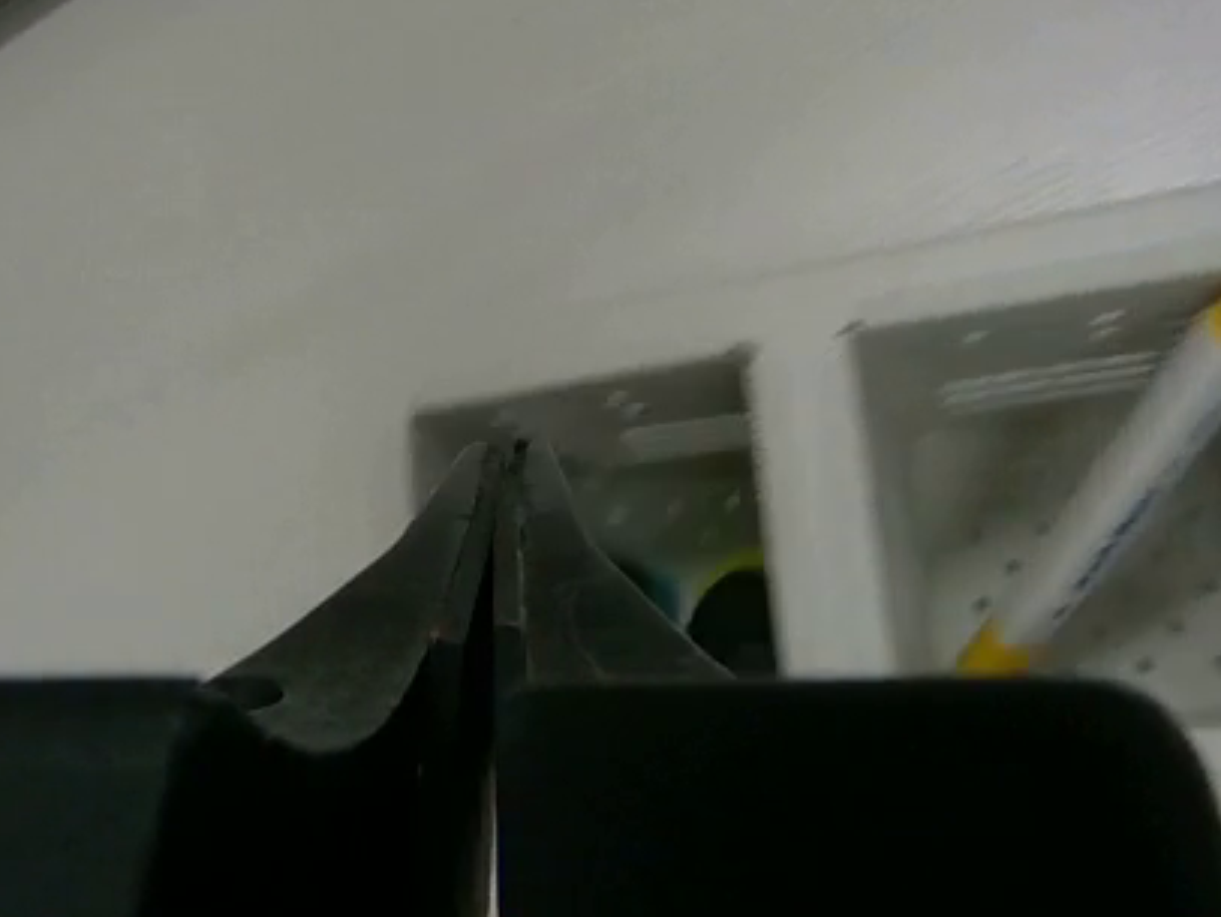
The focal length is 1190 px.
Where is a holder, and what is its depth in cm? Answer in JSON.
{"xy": [804, 458], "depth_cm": 22.4}
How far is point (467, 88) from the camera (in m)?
0.44
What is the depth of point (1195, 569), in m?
0.29
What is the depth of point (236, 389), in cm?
43.7
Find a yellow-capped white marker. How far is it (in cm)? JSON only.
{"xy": [1126, 482], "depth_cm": 23.0}
